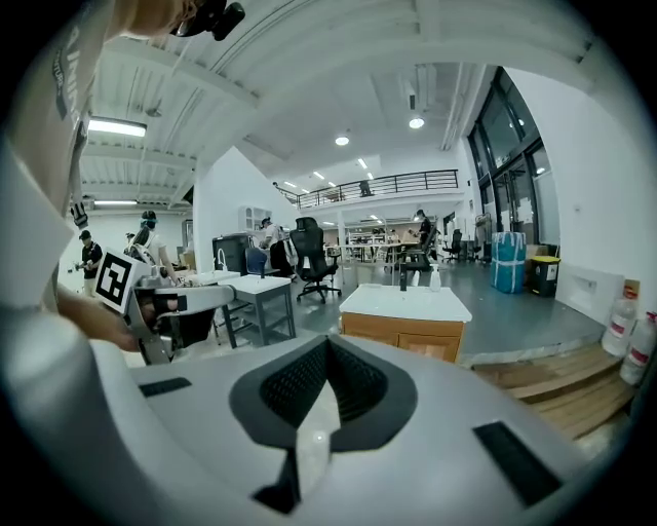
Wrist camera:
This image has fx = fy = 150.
Tell me the distance between pixel (201, 213) and pixel (221, 217). (in centimeters) A rough figure will do.
=> 85
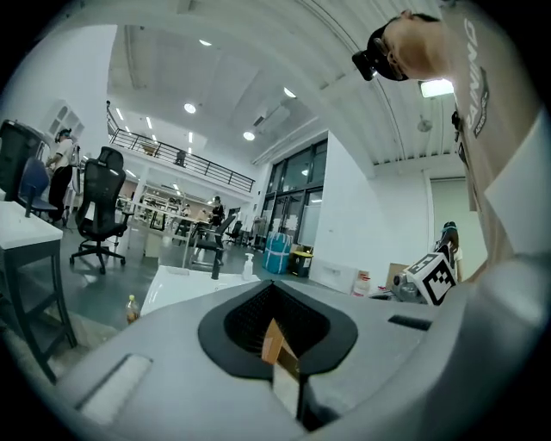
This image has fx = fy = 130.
Tell me the distance between pixel (275, 145) and pixel (293, 171). (in centimeters) A rough figure will do.
=> 155
